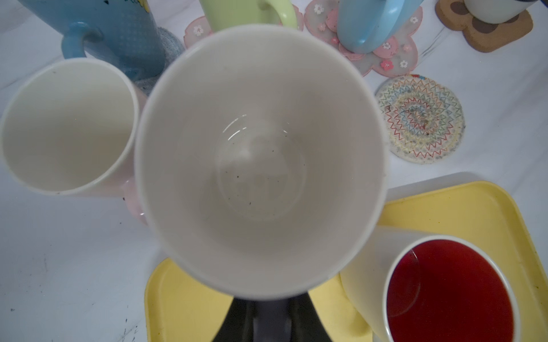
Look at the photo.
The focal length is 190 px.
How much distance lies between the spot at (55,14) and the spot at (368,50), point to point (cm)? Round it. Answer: roughly 29 centimetres
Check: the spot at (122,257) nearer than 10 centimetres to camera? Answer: no
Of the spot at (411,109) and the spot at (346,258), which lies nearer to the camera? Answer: the spot at (346,258)
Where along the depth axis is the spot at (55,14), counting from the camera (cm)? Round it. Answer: roughly 14 centimetres
